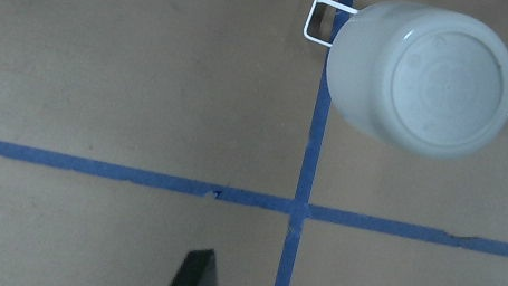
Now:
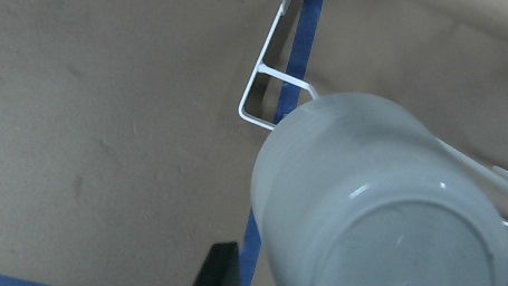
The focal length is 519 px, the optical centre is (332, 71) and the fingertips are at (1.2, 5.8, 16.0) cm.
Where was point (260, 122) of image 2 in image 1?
[320, 41]
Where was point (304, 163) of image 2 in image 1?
[377, 28]
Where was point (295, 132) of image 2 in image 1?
[365, 19]
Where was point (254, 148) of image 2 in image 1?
[315, 62]
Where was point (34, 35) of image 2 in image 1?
out of view
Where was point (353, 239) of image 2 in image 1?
[417, 56]
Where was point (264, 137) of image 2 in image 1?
[323, 53]
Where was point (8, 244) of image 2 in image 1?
[130, 141]
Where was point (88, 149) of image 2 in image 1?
[188, 67]
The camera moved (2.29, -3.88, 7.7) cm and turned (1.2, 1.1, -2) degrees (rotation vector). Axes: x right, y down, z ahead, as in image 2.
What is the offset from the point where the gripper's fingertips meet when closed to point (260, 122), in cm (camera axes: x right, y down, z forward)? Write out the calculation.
Same point in image 1: (320, 41)
Lens distortion: small
With the camera's turn undone = (320, 41) rotated by (-1.2, -1.1, 2) degrees = (311, 51)
Shift in y = 51 - 122 = -71 px
Pixels from centre = 51 - 71 = -20 px
Depth = (focal length · move down - pixels from centre · move ahead) / shift = (519 · (-3.88) - (-20) · 7.7) / (-71) = (-2013.72 - (-154)) / (-71) = -1859.72 / (-71) = 26.2 cm
Right of the camera = (x - centre x) · depth / focal length = (260 - 332) · 26.2 / 519 = -3.6 cm
Down from the camera = (y - centre y) · depth / focal length = (122 - 71) · 26.2 / 519 = 2.6 cm
Offset = (right, down, depth) - fingertips = (-3.6, 2.6, 26.2) - (1.2, 5.8, 16.0) = (-4.8, -3.2, 10.2) cm
If I closed now, would that point be between the fingertips? no
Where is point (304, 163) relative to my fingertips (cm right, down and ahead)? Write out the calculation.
Same point in image 1: (377, 28)
Lens distortion: small
With the camera's turn undone = (377, 28) rotated by (-1.2, -1.1, 2) degrees = (368, 40)
Shift in y = 40 - 163 = -123 px
Pixels from centre = 40 - 71 = -31 px
Depth = (focal length · move down - pixels from centre · move ahead) / shift = (519 · (-3.88) - (-31) · 7.7) / (-123) = (-2013.72 - (-238.7)) / (-123) = -1775.02 / (-123) = 14.4 cm
Right of the camera = (x - centre x) · depth / focal length = (304 - 332) · 14.4 / 519 = -0.8 cm
Down from the camera = (y - centre y) · depth / focal length = (163 - 71) · 14.4 / 519 = 2.6 cm
Offset = (right, down, depth) - fingertips = (-0.8, 2.6, 14.4) - (1.2, 5.8, 16.0) = (-2.0, -3.2, -1.6) cm
If I closed now, would that point be between the fingertips? no
